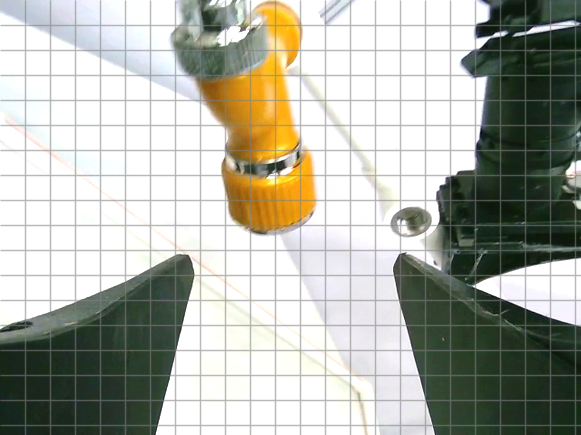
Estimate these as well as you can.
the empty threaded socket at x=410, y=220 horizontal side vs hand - right
